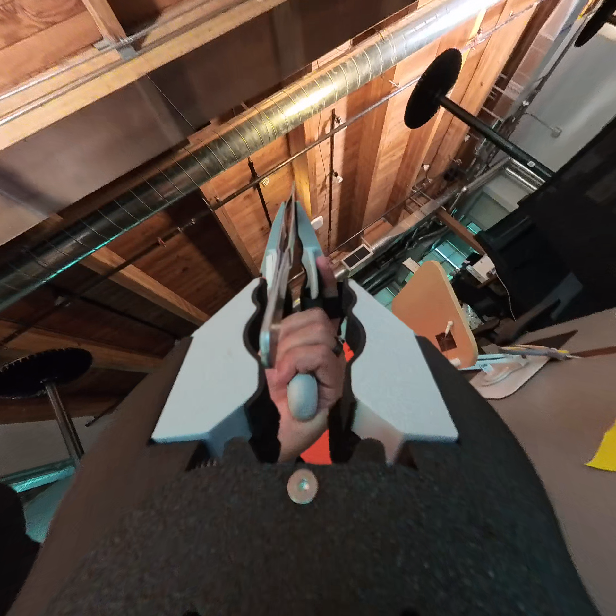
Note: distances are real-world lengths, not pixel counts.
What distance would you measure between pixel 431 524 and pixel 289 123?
2.459 metres

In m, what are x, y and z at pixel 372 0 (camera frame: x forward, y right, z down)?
(1.620, 0.407, -1.926)

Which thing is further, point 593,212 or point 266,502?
point 593,212

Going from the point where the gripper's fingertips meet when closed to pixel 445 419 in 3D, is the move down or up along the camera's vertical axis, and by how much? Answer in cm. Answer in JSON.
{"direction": "down", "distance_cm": 4.3}

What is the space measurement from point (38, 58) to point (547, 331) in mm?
2842

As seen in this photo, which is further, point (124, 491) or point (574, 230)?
point (574, 230)

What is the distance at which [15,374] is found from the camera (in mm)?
1270

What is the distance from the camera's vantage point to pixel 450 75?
1542mm

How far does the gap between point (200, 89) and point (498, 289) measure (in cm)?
347.2

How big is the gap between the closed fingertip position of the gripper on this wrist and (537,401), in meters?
0.503

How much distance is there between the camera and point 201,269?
3897mm

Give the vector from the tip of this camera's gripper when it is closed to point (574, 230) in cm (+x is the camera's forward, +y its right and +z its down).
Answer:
(63.8, 81.6, -22.3)

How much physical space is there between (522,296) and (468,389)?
1339 mm

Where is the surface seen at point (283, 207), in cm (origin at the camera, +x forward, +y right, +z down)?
(21.5, -2.0, -8.4)

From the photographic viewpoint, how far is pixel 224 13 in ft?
5.460

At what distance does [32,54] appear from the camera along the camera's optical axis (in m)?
1.518

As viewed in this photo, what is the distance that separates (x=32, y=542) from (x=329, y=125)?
13.175 feet

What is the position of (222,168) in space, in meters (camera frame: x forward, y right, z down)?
(1.937, -0.638, -1.045)

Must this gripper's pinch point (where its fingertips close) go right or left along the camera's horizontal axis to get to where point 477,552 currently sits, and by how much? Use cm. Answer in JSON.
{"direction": "right", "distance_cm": 2.8}

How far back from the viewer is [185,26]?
1.641 m

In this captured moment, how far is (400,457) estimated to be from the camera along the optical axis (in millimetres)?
64

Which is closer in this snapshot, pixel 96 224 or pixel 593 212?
pixel 593 212

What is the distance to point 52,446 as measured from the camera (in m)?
3.615

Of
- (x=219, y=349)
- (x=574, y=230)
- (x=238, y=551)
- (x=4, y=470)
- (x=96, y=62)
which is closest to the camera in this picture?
(x=238, y=551)

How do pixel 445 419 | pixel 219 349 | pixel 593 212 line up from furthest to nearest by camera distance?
pixel 593 212
pixel 219 349
pixel 445 419

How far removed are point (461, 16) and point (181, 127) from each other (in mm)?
2734

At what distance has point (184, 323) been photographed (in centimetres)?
472.4
